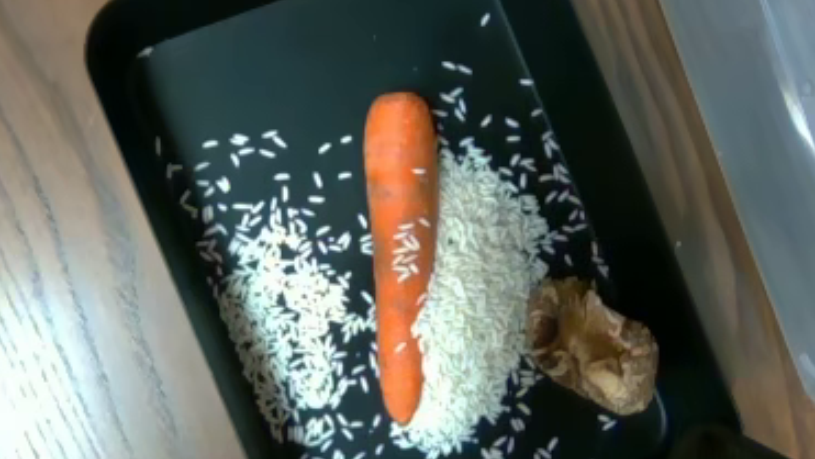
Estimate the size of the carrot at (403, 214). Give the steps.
Actual span: about 13.3 cm
Opposite edges: (397, 93), (413, 411)
Span in the image = sqrt((413 - 397)^2 + (411 - 93)^2) = 318 px
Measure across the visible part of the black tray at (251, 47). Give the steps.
Actual span: about 19.7 cm
Opposite edges: (202, 344), (638, 167)
Span in the image = sqrt((638 - 202)^2 + (344 - 167)^2) = 471 px
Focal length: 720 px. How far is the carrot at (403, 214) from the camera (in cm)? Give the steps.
Distance = focal length * actual span / span in the image = 720 * 13.3 / 318 = 30.1 cm
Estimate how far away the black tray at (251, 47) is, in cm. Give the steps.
Distance = focal length * actual span / span in the image = 720 * 19.7 / 471 = 30.1 cm
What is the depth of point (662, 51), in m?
0.34
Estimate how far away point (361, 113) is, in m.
0.31
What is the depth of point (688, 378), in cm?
30.7
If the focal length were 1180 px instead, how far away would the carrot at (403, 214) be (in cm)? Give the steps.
Distance = focal length * actual span / span in the image = 1180 * 13.3 / 318 = 49.4 cm
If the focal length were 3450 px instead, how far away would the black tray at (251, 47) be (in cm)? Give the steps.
Distance = focal length * actual span / span in the image = 3450 * 19.7 / 471 = 144.3 cm
